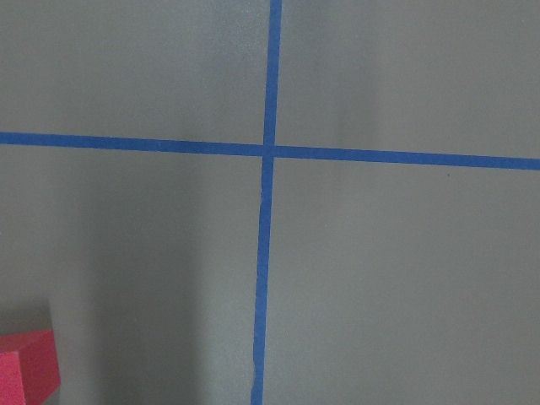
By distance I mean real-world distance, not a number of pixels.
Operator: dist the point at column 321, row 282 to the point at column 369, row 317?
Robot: roughly 5.3 centimetres
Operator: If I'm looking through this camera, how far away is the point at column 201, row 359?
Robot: roughly 33.1 centimetres
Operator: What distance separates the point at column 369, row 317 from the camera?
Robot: roughly 33.7 centimetres
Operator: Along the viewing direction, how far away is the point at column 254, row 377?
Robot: roughly 33.4 centimetres
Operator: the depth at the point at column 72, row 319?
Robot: roughly 32.7 centimetres
